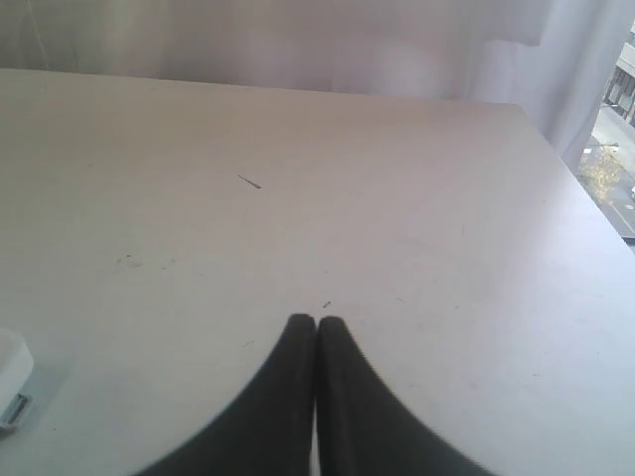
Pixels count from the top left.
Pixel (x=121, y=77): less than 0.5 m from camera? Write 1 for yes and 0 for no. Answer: 0
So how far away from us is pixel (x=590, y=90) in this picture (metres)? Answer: That's 0.672 m.
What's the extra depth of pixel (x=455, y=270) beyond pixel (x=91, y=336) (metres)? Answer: Pixel (x=455, y=270) is farther by 0.065 m.
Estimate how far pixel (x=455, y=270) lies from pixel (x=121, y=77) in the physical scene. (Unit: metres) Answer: It's about 0.561 m.
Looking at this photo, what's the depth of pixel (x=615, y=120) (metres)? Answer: It's about 2.228 m away.
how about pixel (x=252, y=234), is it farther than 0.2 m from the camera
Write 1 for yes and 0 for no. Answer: 1
